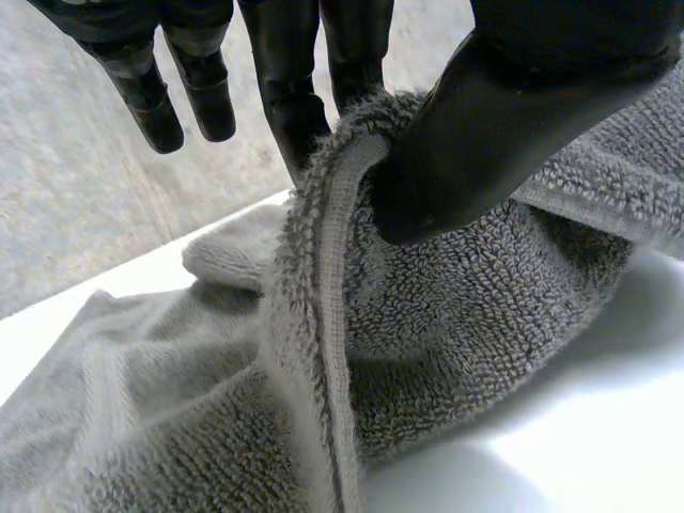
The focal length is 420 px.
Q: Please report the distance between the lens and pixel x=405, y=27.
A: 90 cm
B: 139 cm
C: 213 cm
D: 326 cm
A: A
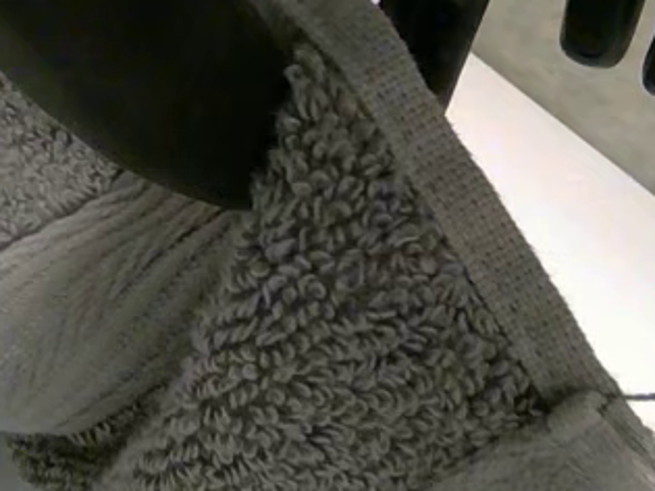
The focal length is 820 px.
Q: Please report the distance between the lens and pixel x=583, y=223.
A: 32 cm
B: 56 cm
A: B
